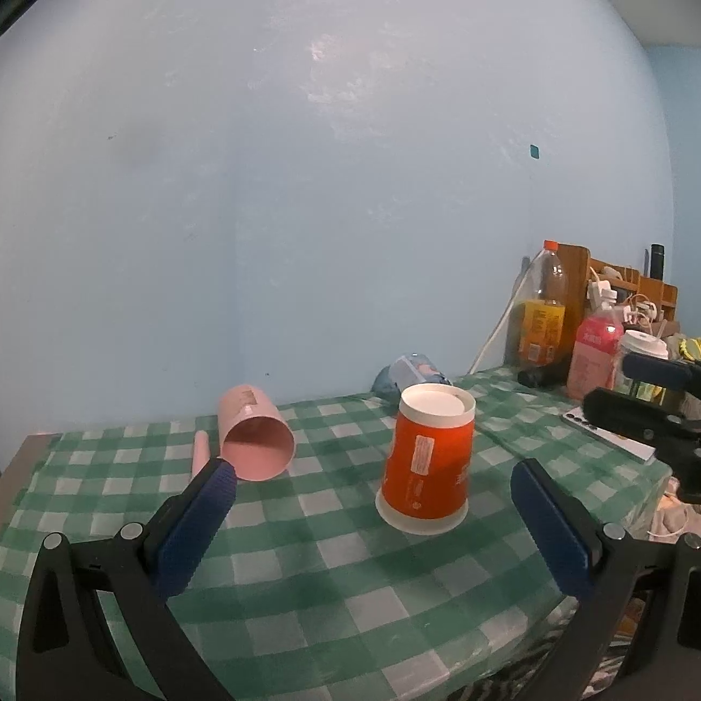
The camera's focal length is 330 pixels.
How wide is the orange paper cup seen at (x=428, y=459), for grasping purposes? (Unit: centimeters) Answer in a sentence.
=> The width across the orange paper cup seen at (x=428, y=459) works out to 6.1cm.
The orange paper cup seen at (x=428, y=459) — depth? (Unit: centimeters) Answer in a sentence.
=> From the viewpoint of this photo, the orange paper cup seen at (x=428, y=459) is 22.6cm away.
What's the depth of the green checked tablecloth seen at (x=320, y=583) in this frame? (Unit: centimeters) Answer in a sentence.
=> The camera is separated from the green checked tablecloth seen at (x=320, y=583) by 19.5cm.
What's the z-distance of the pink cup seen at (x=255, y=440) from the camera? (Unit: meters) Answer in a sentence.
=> The depth of the pink cup seen at (x=255, y=440) is 0.352m.
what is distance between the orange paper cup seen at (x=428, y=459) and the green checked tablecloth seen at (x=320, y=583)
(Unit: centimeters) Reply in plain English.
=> Straight-line distance, the orange paper cup seen at (x=428, y=459) to the green checked tablecloth seen at (x=320, y=583): 12.1cm.
